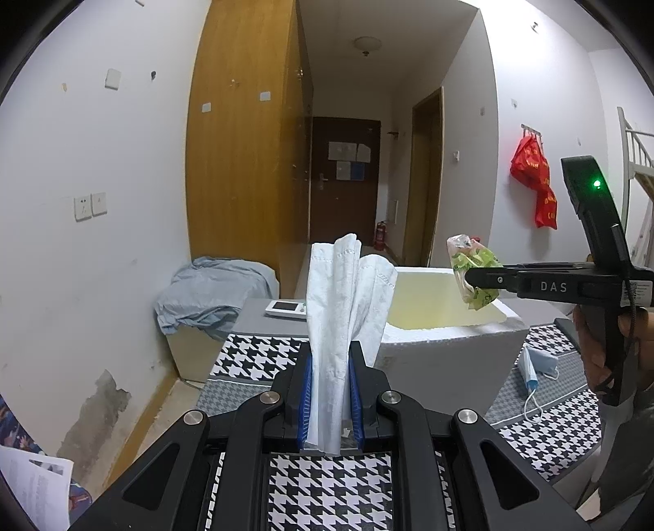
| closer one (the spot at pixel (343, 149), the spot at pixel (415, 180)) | the spot at pixel (415, 180) |
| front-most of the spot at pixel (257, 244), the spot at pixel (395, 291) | the spot at pixel (395, 291) |
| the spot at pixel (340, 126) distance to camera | 3.28 m |
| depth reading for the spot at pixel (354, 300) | 0.13 m |
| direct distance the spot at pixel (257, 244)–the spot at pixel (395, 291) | 1.23 m |
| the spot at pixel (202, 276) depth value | 1.27 m |
